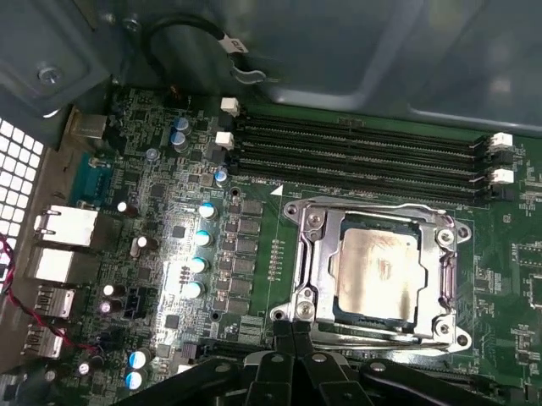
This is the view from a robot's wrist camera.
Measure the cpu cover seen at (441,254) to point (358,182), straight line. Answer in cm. ~5.7 centimeters
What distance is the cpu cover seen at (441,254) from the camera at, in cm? The camera is 17.5 centimeters from the cpu cover seen at (441,254).
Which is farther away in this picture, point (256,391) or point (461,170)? That's point (461,170).
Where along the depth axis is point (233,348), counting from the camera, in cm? 16.6 centimeters, roughly.
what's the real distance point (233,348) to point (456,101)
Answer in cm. roughly 17.2 centimeters
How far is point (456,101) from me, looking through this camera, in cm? Approximately 17.7 centimeters.
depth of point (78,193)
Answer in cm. It's about 17.3 centimeters away.
